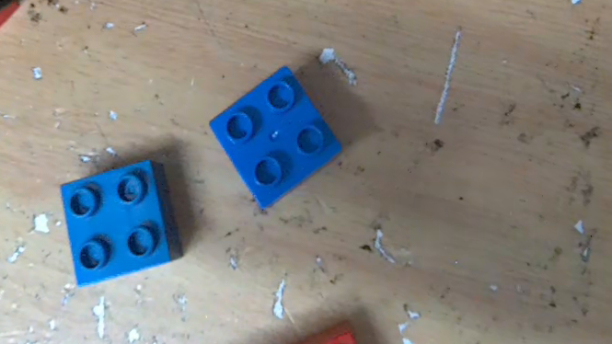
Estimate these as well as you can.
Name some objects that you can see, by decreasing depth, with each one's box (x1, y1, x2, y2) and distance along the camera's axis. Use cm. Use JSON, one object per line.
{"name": "blue toy brick", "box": [62, 161, 182, 287], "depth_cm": 19.7}
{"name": "blue toy brick", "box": [210, 67, 341, 209], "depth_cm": 19.4}

